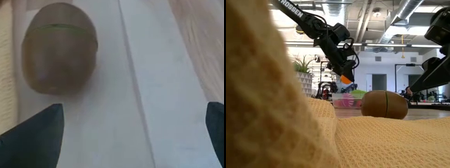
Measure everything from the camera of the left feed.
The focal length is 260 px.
Question: How wide should I open the fingers to get around the kiwi at column 59, row 47?
Answer: 4.8 centimetres

